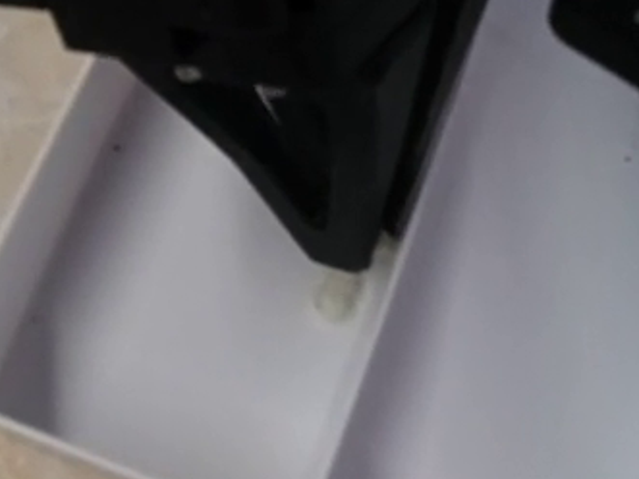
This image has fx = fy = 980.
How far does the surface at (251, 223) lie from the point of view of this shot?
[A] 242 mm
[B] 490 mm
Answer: A
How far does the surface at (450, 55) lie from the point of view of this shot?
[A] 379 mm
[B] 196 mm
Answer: B
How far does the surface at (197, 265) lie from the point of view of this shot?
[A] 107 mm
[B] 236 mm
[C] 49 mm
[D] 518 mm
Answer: B
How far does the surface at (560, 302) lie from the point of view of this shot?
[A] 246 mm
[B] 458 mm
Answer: A
